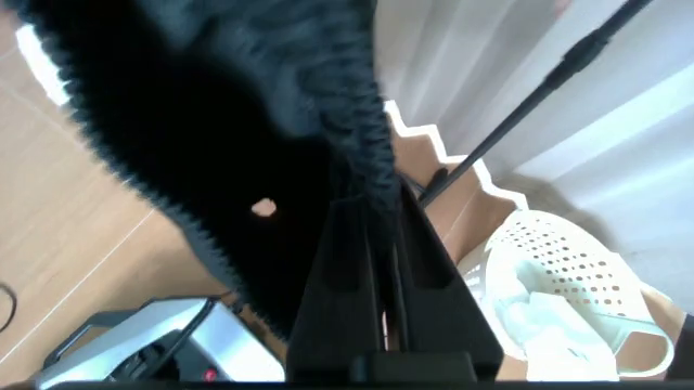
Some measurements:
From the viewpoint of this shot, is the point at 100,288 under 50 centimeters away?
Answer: no
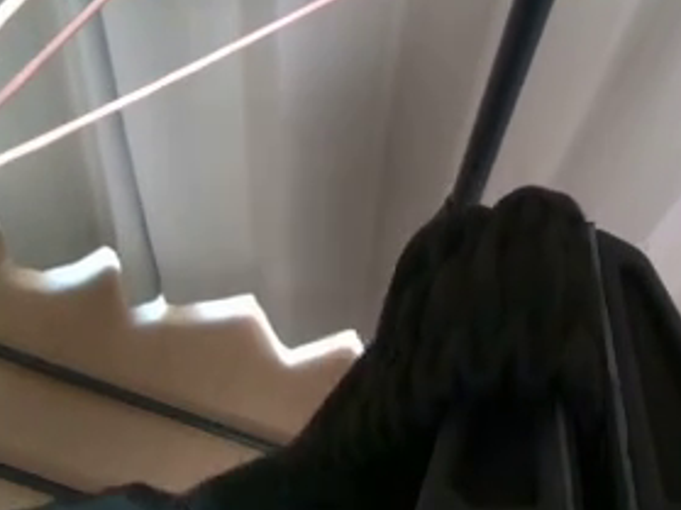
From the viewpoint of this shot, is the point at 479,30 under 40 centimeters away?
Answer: no
